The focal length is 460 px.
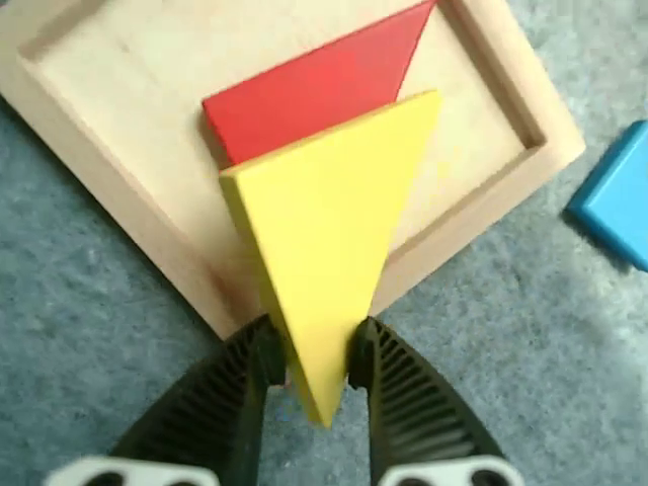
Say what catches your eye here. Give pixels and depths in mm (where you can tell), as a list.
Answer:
- yellow triangle (324, 223)
- tray (506, 97): 138 mm

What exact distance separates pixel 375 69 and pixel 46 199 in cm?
9.7

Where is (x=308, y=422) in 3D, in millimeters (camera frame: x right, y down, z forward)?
(-9, 59, 149)

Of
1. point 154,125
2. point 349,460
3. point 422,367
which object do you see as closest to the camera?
point 422,367

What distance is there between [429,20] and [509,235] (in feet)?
0.232

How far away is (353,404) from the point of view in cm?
15.1

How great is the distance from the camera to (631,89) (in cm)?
14.9

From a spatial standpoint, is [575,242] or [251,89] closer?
[251,89]

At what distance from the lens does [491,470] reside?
7.2 cm

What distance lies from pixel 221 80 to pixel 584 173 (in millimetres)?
118

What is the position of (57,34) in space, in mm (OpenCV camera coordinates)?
(-69, -52, 114)

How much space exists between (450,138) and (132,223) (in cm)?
9.5

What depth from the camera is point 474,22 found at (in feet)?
0.424

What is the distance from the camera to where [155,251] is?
0.127 m

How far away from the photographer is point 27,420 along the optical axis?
0.135 meters

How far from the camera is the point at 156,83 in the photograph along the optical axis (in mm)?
124

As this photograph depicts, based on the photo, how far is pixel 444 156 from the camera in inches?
5.47
